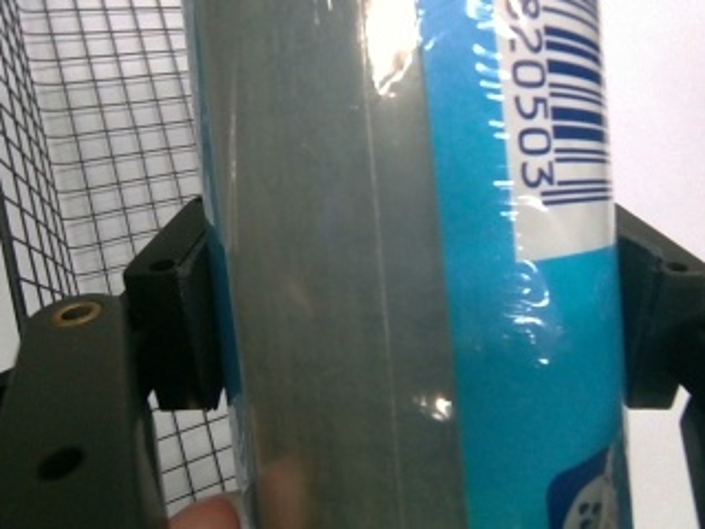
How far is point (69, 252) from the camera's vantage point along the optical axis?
21.2cm

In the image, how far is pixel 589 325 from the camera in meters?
0.068

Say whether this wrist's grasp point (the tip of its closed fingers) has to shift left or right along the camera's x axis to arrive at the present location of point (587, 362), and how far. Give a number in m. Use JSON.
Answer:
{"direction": "right", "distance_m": 0.025}

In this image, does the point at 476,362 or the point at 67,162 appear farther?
the point at 67,162

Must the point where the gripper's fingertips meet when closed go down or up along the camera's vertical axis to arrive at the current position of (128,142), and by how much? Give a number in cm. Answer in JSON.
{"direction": "up", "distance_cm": 5.4}

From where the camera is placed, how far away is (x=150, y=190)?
23.2 cm

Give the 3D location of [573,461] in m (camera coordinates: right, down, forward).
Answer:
(0.032, 0.028, 0.067)

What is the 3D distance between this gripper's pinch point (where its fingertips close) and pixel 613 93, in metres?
0.309

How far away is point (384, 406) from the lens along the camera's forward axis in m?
0.064

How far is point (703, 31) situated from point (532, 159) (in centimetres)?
44.8

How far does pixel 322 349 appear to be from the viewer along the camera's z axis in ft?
0.215

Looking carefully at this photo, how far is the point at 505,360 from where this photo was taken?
64 mm

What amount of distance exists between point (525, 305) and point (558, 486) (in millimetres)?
26

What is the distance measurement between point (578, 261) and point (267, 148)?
47 mm

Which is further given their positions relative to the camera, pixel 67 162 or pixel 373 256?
pixel 67 162

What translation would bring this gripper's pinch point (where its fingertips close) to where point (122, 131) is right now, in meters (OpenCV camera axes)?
(-0.120, -0.060, 0.126)

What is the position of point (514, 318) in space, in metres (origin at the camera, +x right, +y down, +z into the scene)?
(0.022, 0.007, 0.064)

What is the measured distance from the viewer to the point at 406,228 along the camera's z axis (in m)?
0.062

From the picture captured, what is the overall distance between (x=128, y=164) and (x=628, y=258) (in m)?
0.219

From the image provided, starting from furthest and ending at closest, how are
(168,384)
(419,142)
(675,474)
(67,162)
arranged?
(675,474) > (67,162) > (168,384) > (419,142)

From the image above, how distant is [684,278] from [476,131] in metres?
0.045

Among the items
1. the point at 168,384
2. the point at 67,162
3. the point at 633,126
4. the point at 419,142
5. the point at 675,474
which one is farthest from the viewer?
the point at 633,126

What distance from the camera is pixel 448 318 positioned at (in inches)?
2.49

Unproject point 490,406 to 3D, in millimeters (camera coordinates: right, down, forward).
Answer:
(19, 19, 64)

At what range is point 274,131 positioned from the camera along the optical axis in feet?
0.213

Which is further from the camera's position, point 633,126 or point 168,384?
point 633,126
